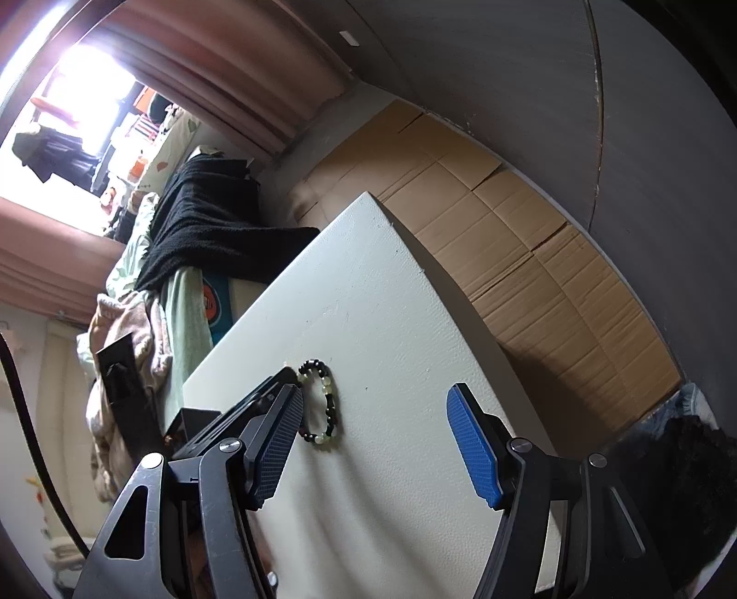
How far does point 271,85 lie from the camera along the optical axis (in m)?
0.96

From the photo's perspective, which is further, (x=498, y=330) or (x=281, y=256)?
(x=281, y=256)

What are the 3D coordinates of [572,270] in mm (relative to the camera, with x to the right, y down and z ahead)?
(436, -102, 502)

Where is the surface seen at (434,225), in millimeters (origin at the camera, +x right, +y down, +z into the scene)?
(167, -248, 725)

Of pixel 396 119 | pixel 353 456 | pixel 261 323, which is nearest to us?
pixel 353 456

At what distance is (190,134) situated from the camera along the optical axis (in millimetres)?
1053

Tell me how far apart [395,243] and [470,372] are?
118 mm

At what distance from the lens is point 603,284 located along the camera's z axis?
0.46 m

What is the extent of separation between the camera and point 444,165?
2.484 feet

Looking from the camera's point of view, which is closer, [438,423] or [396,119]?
[438,423]

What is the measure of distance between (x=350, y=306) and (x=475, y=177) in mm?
667

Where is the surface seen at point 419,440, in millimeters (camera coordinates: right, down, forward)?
(32, 83, 176)

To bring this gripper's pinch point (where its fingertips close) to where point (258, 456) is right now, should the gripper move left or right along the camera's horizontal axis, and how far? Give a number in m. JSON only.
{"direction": "left", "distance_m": 0.035}

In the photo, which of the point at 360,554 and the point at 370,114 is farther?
the point at 370,114

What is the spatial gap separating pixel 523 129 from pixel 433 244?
1.245 feet

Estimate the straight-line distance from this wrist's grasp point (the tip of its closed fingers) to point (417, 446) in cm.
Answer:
7.5

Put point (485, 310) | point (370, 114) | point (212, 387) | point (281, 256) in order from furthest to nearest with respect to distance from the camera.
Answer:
1. point (370, 114)
2. point (281, 256)
3. point (485, 310)
4. point (212, 387)

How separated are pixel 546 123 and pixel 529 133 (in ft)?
0.28

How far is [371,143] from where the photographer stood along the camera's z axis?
0.97 meters

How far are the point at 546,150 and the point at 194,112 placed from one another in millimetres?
1420

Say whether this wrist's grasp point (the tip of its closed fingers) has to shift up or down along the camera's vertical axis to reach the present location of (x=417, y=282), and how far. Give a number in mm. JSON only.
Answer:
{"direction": "up", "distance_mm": 62}

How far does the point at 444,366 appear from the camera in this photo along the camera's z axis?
17.9 cm

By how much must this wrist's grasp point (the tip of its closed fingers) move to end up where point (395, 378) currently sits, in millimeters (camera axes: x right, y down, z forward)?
(16, 7, 69)

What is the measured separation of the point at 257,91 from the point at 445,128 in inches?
36.99

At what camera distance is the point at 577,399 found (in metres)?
0.44

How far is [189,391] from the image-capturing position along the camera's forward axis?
38.9 cm

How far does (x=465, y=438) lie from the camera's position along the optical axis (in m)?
0.09
